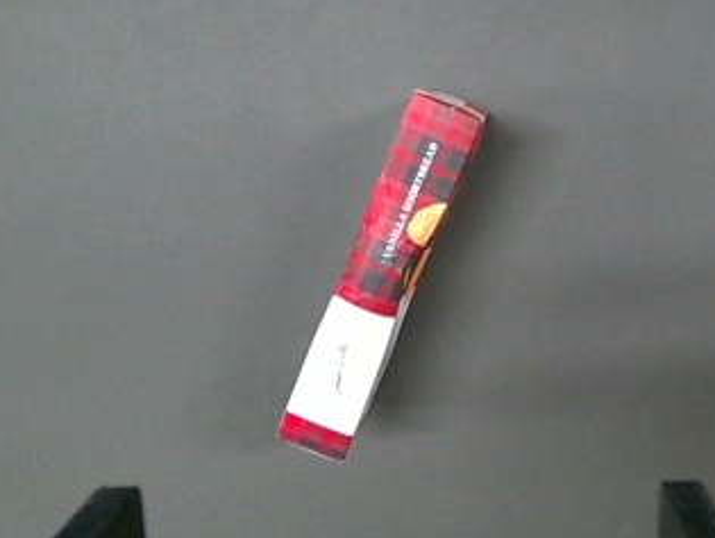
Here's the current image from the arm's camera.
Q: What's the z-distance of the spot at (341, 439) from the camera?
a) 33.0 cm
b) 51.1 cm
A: b
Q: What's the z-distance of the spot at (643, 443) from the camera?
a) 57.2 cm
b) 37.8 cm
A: a
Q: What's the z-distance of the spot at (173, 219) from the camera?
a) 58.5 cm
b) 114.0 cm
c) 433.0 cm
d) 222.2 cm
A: a
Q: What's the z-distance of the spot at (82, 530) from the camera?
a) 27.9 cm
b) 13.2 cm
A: b
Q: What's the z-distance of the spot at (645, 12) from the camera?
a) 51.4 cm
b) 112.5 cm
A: a
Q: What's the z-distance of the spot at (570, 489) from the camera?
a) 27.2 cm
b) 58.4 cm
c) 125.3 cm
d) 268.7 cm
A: b
